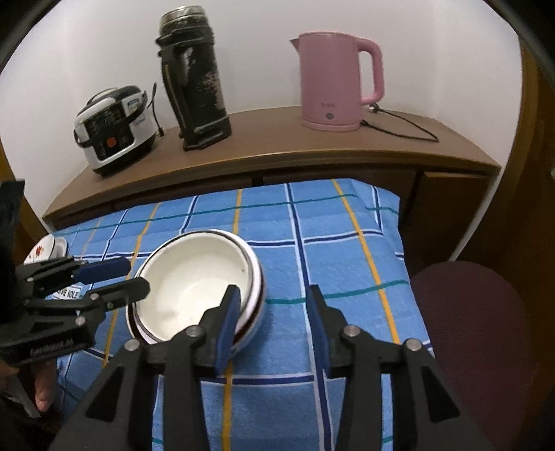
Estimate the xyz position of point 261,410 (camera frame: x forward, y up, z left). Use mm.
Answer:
(137, -148, 9)

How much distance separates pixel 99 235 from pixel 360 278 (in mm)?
457

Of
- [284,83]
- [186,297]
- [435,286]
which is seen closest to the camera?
[186,297]

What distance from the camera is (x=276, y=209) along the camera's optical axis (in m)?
0.309

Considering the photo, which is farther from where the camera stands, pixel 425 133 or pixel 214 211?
pixel 425 133

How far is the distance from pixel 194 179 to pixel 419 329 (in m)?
0.414

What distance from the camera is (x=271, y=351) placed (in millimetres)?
175

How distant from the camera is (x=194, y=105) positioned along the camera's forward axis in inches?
13.56

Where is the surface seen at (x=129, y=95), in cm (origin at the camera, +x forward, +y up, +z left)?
(33.8, 34.0, 34.1)

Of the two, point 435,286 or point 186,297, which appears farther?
point 435,286

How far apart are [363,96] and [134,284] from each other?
53.6 centimetres

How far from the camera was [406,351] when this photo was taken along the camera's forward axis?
62mm

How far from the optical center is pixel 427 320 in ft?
0.938

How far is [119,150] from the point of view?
382 mm

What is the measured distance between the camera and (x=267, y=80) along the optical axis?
0.556m

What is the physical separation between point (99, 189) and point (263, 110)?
541mm

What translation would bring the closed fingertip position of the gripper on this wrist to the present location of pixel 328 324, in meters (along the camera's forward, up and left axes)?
(-0.044, -0.002, -0.024)

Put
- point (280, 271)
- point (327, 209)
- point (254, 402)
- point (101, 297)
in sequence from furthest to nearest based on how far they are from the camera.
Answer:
point (327, 209) > point (280, 271) > point (254, 402) > point (101, 297)

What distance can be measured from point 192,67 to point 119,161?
28.7 cm

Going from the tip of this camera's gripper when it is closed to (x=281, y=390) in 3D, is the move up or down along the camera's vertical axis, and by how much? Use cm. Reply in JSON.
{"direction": "down", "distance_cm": 9.6}

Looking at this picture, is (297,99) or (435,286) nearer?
(435,286)

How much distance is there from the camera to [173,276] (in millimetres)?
195

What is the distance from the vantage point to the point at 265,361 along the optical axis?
169 mm

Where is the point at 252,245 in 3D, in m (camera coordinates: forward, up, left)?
(0.266, -0.010, 0.023)

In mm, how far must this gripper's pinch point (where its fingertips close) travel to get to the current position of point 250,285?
29

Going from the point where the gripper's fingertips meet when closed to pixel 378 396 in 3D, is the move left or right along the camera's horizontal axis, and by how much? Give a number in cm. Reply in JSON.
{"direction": "right", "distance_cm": 3.1}

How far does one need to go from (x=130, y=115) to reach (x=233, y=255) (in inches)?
17.82
